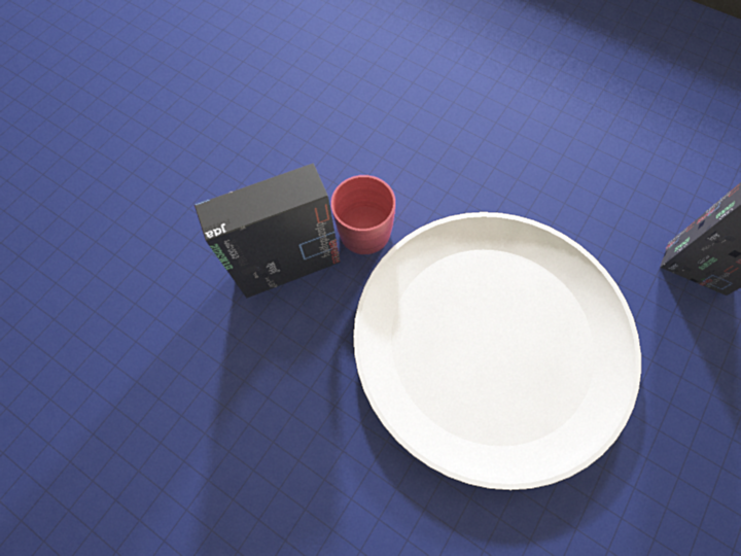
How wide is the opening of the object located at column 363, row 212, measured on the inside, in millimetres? 48
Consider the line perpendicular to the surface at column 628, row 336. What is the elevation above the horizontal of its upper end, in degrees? 51
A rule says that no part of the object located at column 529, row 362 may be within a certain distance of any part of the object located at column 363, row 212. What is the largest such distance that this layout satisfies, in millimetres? 10
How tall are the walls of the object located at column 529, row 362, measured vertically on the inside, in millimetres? 13
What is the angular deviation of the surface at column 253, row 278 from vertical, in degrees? 0
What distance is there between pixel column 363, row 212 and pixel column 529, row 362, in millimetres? 186
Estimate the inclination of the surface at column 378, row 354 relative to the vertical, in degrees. 66
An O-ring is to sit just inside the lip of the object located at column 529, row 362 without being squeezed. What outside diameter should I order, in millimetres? 209
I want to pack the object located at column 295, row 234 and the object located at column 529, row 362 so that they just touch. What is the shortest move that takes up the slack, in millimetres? 33
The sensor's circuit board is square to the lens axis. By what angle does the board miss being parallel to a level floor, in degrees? 23
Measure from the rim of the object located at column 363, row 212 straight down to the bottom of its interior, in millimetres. 43
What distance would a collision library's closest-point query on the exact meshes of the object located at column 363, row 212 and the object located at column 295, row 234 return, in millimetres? 6
